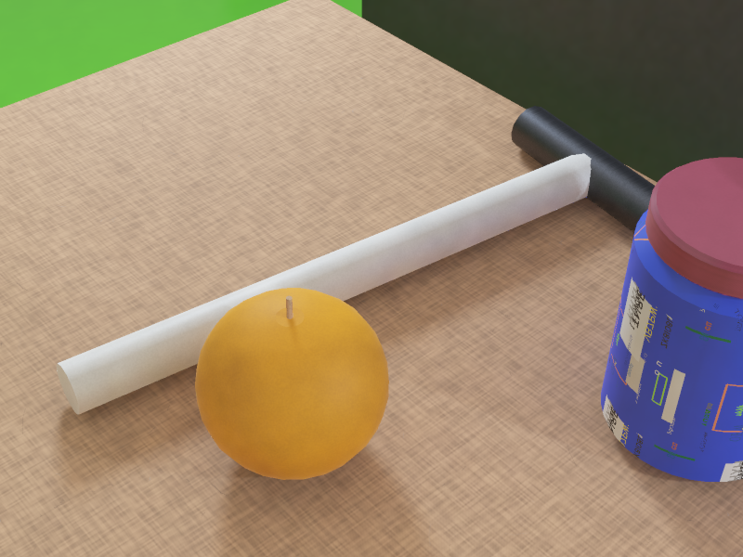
Is the spot at [481, 38] nearer the camera than the hammer near [380, 255], or is it the reverse? Tell me briefly.
The hammer near [380, 255], I think.
The spot at [303, 339] — depth in centimetres? Tell me briefly.
About 44.5 centimetres from the camera.
How far into the scene is the spot at [298, 408], counting from the camera in centimetres? Tell me briefly.
Maybe 43.7 centimetres.
distance from camera to the spot at [8, 22] in centimetres? Tell me briefly.
Roughly 212.4 centimetres.
How far into the scene is the spot at [258, 319], counting from the camera in centimetres? Answer in a sentence.
I'd say 45.3 centimetres.
